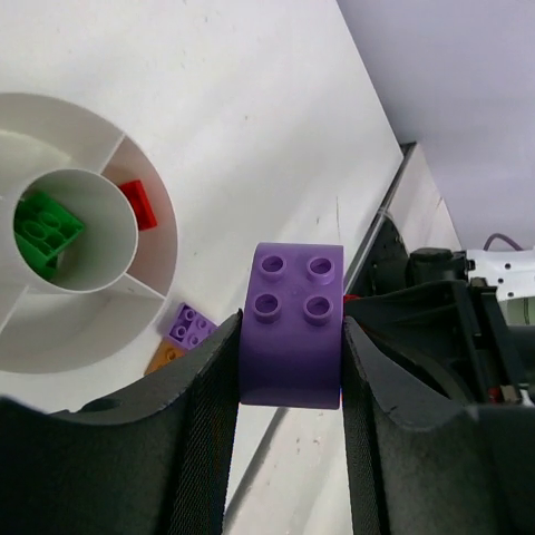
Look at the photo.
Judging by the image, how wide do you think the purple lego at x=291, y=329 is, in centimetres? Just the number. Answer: 3.0
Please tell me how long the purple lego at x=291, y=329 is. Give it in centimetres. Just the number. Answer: 5.5
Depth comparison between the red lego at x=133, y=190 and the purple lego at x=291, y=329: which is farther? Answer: red lego
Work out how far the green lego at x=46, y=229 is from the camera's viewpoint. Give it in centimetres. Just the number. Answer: 24.2
